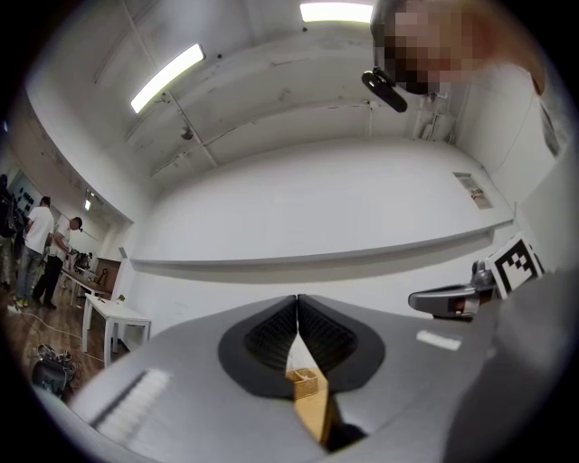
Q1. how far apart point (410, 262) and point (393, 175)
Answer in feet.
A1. It's about 2.6 feet.

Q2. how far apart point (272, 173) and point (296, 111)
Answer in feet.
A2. It's about 2.8 feet.

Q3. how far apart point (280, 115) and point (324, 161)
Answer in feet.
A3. It's about 2.6 feet.

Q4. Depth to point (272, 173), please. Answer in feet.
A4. Depth: 4.7 feet.

